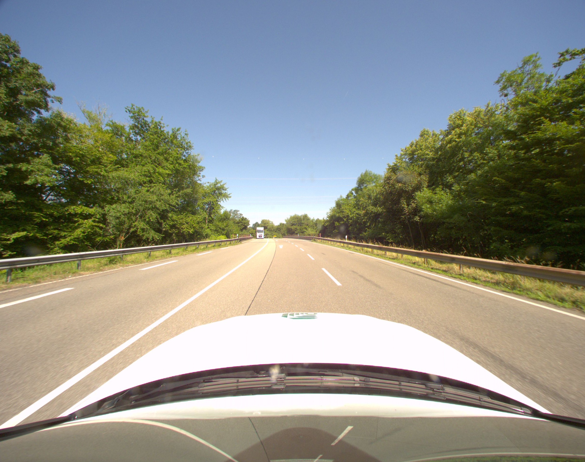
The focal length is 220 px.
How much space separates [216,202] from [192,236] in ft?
32.0

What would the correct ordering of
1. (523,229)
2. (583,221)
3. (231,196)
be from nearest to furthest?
(583,221) < (523,229) < (231,196)

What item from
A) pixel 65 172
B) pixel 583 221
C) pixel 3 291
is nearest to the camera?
pixel 3 291

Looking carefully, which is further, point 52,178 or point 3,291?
point 52,178

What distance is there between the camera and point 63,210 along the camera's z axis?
49.5 feet

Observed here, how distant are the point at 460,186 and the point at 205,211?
114 feet

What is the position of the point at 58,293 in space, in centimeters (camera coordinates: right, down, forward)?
(-612, 162, 562)

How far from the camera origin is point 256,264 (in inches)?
413

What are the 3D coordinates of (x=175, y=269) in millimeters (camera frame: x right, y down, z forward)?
(-5062, 1640, 9138)

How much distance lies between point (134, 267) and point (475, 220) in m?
17.8

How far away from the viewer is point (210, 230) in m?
40.5

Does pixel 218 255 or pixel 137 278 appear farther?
pixel 218 255

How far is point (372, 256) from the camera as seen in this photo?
1290cm

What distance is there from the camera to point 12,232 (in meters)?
12.5

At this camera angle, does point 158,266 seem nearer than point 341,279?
No

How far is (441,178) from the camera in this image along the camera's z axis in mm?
18967

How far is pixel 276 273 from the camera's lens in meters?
8.15

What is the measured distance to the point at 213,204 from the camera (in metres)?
44.0

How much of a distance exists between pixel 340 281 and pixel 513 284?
4628 millimetres

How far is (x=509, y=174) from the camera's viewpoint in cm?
1024

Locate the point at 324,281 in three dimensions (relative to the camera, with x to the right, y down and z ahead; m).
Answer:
(0.85, 1.57, 6.69)

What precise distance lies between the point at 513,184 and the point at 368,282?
9155 mm

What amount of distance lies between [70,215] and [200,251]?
943 cm
